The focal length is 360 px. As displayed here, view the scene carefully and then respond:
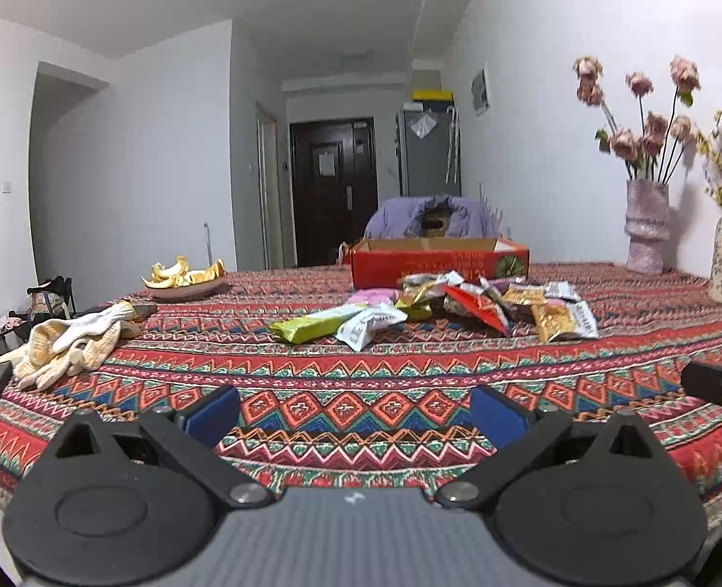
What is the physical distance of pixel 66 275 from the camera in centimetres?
295.3

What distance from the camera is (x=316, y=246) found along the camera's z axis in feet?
16.65

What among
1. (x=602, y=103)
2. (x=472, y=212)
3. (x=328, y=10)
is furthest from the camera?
(x=328, y=10)

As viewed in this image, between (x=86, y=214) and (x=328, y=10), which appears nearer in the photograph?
(x=328, y=10)

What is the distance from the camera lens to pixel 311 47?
3.24 m

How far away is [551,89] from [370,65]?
3.28 m

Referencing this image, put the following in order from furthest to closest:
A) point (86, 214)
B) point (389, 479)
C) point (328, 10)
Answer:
point (86, 214)
point (328, 10)
point (389, 479)

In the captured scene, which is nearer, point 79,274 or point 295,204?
point 79,274

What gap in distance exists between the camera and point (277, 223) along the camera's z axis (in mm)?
4354

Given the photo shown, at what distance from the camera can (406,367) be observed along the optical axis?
1.112 feet

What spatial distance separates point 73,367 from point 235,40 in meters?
3.34

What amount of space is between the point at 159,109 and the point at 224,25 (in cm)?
95.8

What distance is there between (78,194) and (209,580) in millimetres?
4054

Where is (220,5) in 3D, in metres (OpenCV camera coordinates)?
(-1.140, -2.370, 2.085)

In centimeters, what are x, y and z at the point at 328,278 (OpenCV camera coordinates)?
(-7.0, -3.3, 76.7)

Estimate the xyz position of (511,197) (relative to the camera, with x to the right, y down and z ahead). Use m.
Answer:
(0.901, -0.578, 1.983)

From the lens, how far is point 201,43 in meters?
2.41

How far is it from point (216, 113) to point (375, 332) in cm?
292.5

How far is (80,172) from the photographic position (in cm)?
267.9

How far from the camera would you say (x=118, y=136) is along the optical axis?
8.549 feet

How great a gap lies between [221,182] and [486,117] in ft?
6.98

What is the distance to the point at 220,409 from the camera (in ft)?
0.37

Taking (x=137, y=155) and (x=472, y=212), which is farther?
(x=137, y=155)
